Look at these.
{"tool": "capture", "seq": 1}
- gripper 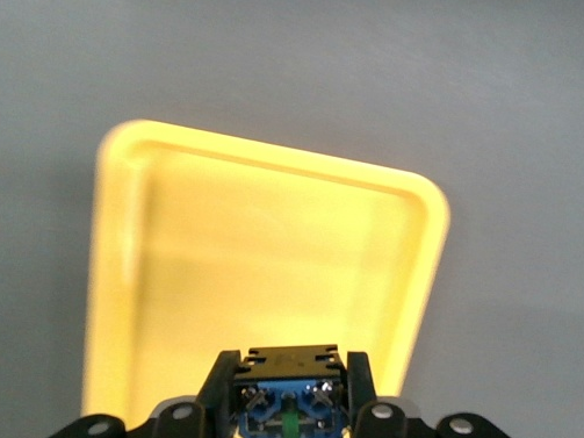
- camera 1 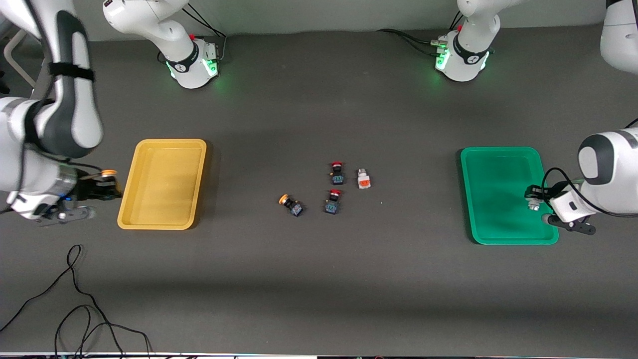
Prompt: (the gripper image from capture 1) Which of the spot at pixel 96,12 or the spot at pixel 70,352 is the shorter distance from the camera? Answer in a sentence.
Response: The spot at pixel 96,12 is the nearer one.

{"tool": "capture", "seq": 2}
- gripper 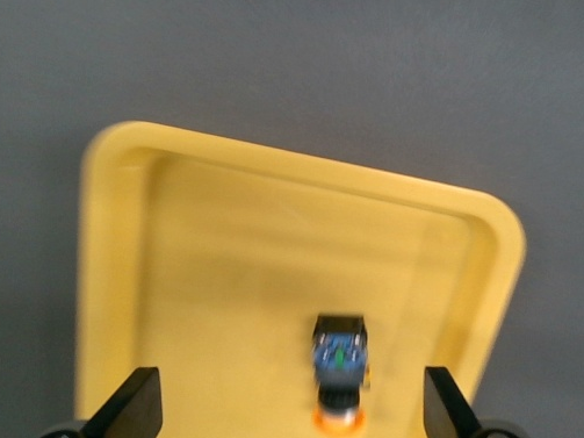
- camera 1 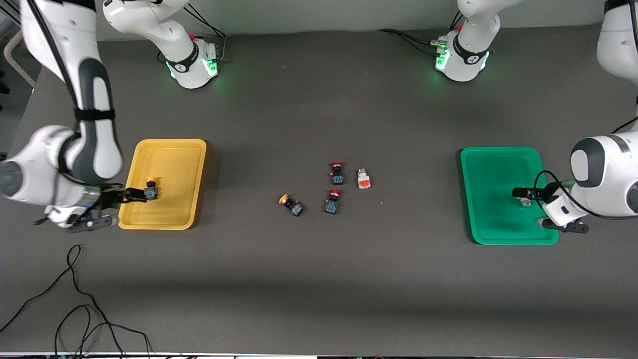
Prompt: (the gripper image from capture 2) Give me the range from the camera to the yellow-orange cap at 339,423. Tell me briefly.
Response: Estimated at 30.1 centimetres.

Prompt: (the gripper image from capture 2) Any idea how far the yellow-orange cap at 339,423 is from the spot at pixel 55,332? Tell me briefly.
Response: Roughly 22.4 centimetres in a straight line.

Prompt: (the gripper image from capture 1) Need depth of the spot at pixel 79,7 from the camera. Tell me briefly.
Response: Close to 34.4 centimetres.

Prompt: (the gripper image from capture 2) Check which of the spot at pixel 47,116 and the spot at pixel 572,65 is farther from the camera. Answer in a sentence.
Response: The spot at pixel 47,116 is further.

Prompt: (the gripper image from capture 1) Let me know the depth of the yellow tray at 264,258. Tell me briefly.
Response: Roughly 38.4 centimetres.

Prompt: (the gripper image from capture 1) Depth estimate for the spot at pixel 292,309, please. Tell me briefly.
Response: Close to 39.5 centimetres.

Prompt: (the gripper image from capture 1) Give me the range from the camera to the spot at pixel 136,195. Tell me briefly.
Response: Close to 36.8 centimetres.

